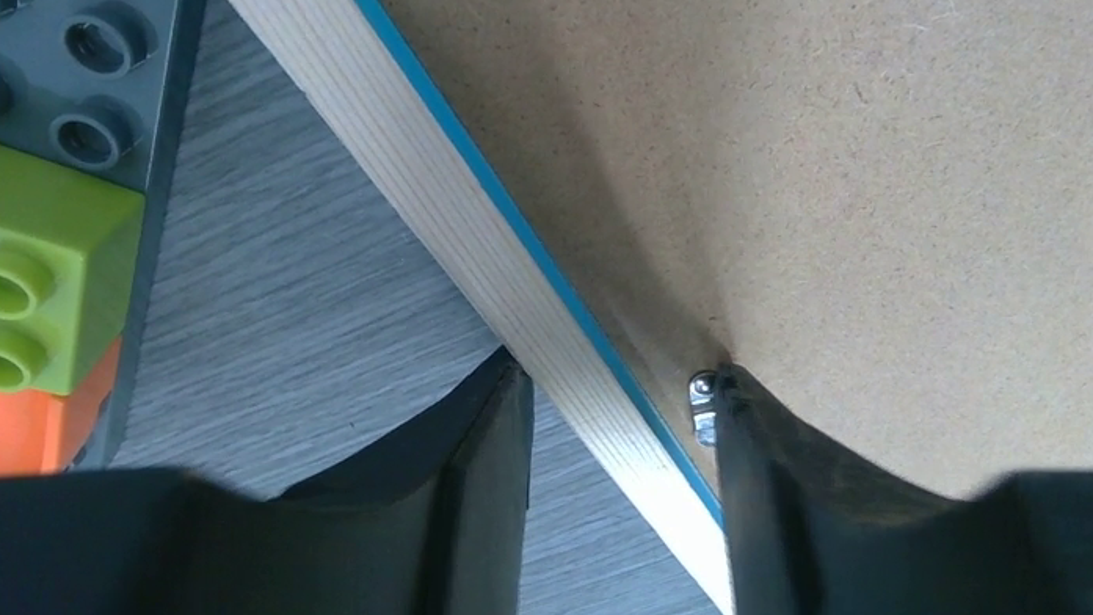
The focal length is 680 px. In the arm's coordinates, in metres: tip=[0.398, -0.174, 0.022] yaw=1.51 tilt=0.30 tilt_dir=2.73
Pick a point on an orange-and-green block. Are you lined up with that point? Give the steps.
Orange-and-green block: at (60, 218)
Going straight down, the gripper lands at: (629, 373)
Gap right in the picture ~ -0.088 m
Gap up in the picture ~ 0.051 m
Picture right, in the arm's axes = (cos(yaw), sin(yaw)) = (cos(1.51), sin(1.51)) = (0.061, 0.998)
Picture up, in the arm's axes = (-sin(yaw), cos(yaw)) = (-0.998, 0.061)
Move = gap right * picture right + gap up * picture up = -0.088 * (0.061, 0.998) + 0.051 * (-0.998, 0.061) = (-0.056, -0.085) m
New position = tip + move = (0.398, -0.174) + (-0.056, -0.085) = (0.342, -0.259) m
Length of the move = sqrt((-0.056)**2 + (-0.085)**2) = 0.102 m
Lined up (within 0.02 m)? 0.102 >= 0.02, so no
